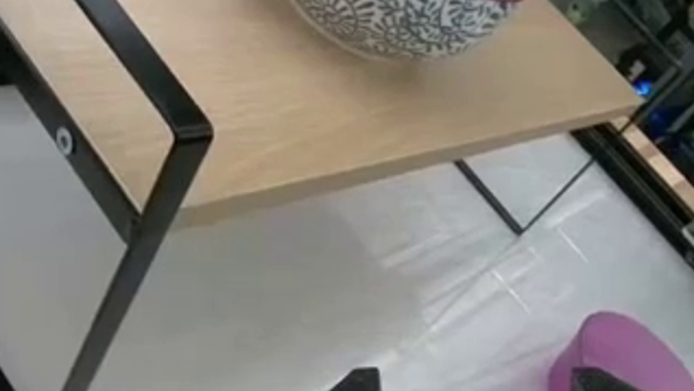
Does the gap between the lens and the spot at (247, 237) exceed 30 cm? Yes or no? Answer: Yes.
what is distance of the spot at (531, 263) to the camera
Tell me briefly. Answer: In this image, the depth of the spot at (531, 263) is roughly 57.8 cm.
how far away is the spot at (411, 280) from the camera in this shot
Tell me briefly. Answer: The distance between the lens and the spot at (411, 280) is 47.9 cm.
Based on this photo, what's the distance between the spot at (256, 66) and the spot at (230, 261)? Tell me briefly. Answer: The 3D distance between the spot at (256, 66) and the spot at (230, 261) comes to 17.1 cm.
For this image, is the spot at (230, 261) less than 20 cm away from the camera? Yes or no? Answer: No.
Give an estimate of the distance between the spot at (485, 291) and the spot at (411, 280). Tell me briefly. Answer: Between the spot at (485, 291) and the spot at (411, 280), the distance is 7.1 cm.
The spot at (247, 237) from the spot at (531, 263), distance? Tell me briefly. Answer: Measured in 3D, the distance from the spot at (247, 237) to the spot at (531, 263) is 26.1 cm.
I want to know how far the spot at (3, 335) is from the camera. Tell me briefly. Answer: The z-distance from the camera to the spot at (3, 335) is 30.6 cm.
